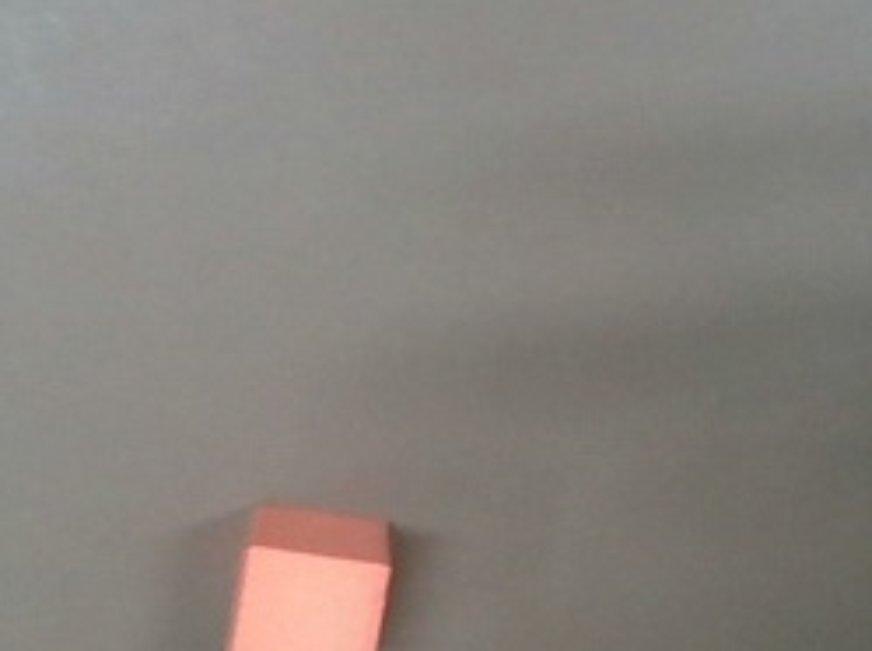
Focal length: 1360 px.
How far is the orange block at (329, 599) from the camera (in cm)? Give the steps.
Actual size ≈ 6.5 cm
Endpoints: (238, 585), (383, 608)
Size in pixels = √((383 − 238)² + (608 − 585)²) = 147 px
Depth = focal length × actual size ÷ size in pixels = 1360 × 6.5 ÷ 147 = 60.1 cm
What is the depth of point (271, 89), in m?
0.62
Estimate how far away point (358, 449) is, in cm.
64.7
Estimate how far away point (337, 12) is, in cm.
61.9
